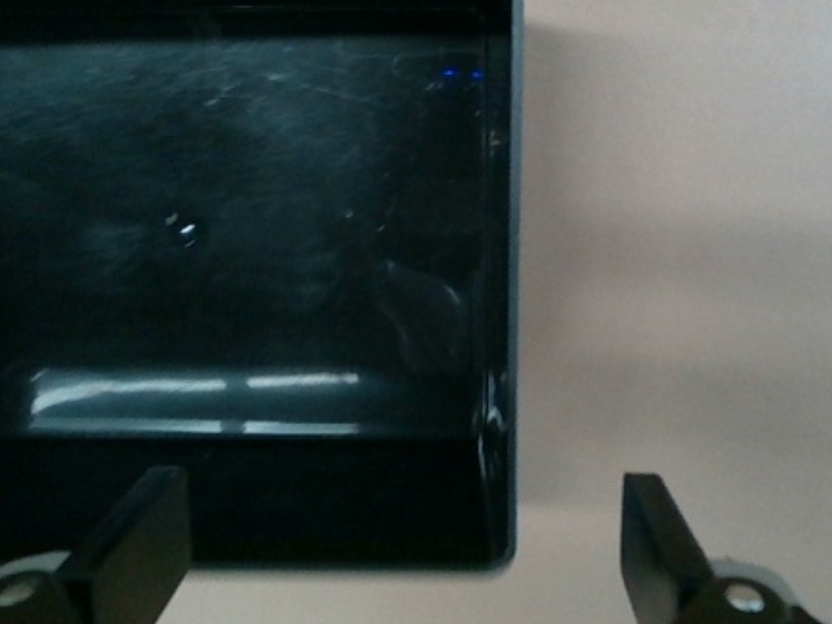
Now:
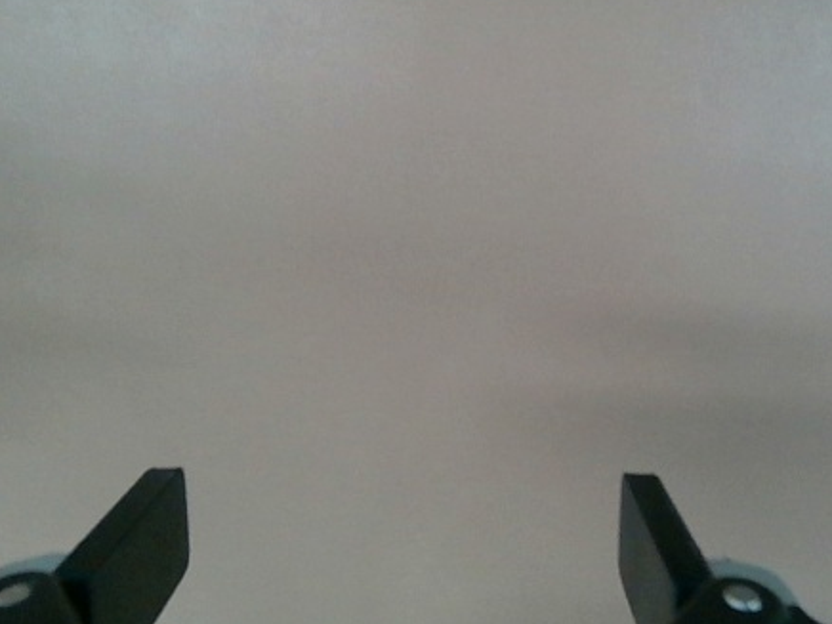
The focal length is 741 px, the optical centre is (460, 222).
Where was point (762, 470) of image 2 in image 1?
[826, 558]
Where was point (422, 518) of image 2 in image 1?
[336, 614]
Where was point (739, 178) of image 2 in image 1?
[813, 131]
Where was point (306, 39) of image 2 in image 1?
out of view
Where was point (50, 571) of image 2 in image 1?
on the gripper
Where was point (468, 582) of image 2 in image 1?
out of view
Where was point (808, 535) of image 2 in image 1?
out of view
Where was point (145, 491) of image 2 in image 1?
on the gripper
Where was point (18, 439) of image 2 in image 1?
out of view
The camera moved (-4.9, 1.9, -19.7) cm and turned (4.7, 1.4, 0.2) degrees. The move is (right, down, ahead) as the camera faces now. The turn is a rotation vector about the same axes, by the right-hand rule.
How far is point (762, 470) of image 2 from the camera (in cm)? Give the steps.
Same point in image 1: (826, 558)
Lens distortion: small
Without the rotation = (826, 558) rotated by (-4.7, -1.4, -0.2) degrees = (820, 628)
Parallax in y = 628 - 470 = 158 px
Pixels from centre = 628 - 222 = 406 px
Depth = (focal length · move down - pixels from centre · move ahead) / parallax = (741 · 1.9 - 406 · (-19.7)) / 158 = (1407.9 - (-7998.2)) / 158 = 9406.1 / 158 = 59.5 cm
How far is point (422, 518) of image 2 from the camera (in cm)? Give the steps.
Same point in image 1: (336, 614)
Lens distortion: small
Without the rotation = (336, 614) rotated by (-4.7, -1.4, -0.2) degrees = (312, 698)
Parallax in y = 698 - 518 = 180 px
Pixels from centre = 698 - 222 = 476 px
Depth = (focal length · move down - pixels from centre · move ahead) / parallax = (741 · 1.9 - 476 · (-19.7)) / 180 = (1407.9 - (-9377.2)) / 180 = 10785.1 / 180 = 59.9 cm
